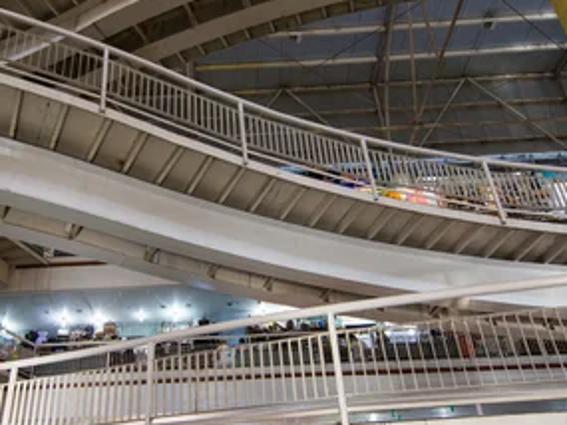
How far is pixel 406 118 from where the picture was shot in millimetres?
23888

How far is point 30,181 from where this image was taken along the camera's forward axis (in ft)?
25.5

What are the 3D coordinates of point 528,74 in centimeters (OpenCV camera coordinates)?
(918, -517, 2355)

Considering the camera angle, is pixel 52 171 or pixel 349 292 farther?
pixel 349 292

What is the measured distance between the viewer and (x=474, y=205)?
1027 cm

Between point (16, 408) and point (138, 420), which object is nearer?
point (138, 420)

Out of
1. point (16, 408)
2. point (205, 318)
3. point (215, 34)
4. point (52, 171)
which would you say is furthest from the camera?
point (205, 318)

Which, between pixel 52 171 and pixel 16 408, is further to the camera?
pixel 52 171

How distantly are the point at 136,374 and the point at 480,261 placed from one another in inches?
280

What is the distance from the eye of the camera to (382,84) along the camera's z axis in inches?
924

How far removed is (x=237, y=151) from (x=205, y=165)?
7.17 feet

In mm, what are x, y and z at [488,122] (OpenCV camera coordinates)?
(7771, -3401, 23531)

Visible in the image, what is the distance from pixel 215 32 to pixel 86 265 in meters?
9.76

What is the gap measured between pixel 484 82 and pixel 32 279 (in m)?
18.3

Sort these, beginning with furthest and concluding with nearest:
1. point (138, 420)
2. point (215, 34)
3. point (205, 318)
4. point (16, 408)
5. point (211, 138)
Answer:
point (205, 318), point (215, 34), point (211, 138), point (16, 408), point (138, 420)

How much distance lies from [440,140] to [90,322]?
1582 cm

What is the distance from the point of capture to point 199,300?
19646 mm

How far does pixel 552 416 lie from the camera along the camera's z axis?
15.7 feet

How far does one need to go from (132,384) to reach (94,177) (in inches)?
136

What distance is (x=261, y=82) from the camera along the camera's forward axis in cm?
2275

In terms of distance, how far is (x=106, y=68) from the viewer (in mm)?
8151

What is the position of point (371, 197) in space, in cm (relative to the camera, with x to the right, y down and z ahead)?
(137, -21, 955)

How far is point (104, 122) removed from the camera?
790 cm
